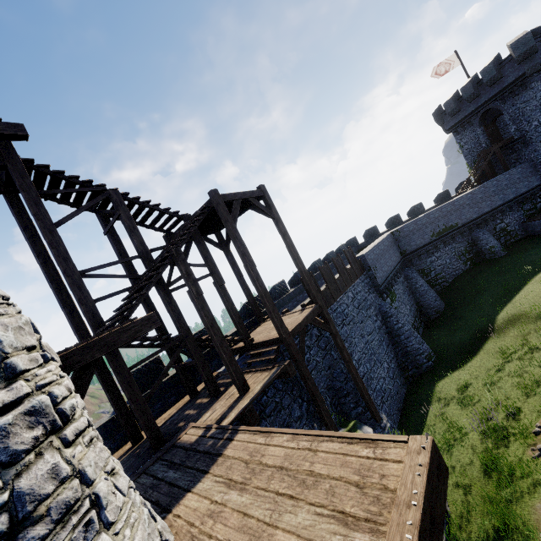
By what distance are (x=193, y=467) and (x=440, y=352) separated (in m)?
19.1

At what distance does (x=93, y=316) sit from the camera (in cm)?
775

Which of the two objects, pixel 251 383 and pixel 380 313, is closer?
pixel 251 383

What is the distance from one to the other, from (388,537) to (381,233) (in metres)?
29.9

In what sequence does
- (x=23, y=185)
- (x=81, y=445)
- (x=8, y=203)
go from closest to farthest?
1. (x=81, y=445)
2. (x=23, y=185)
3. (x=8, y=203)

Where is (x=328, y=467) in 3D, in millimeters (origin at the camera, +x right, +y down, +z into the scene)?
(882, 3007, 4121)

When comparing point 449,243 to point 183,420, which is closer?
point 183,420

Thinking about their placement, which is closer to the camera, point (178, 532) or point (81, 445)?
point (81, 445)

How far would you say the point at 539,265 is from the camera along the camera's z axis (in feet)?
66.6

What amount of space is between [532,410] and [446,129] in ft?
113

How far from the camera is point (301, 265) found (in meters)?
12.2

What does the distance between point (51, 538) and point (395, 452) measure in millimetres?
4173

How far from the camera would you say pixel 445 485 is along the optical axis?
351 cm

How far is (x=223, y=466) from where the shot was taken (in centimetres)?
540

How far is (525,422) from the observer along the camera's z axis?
1027 centimetres

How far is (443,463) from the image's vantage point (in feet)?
12.1

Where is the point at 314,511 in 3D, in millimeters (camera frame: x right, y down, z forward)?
(573, 3175, 3559)

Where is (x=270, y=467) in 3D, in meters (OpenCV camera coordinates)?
(-0.01, 3.45, 4.75)

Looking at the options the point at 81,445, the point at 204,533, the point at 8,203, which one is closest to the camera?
the point at 81,445

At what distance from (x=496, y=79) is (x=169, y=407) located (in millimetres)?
38266

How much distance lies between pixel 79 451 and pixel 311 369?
32.6 ft

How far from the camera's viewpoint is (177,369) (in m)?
10.5

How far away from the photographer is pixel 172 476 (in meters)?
5.92
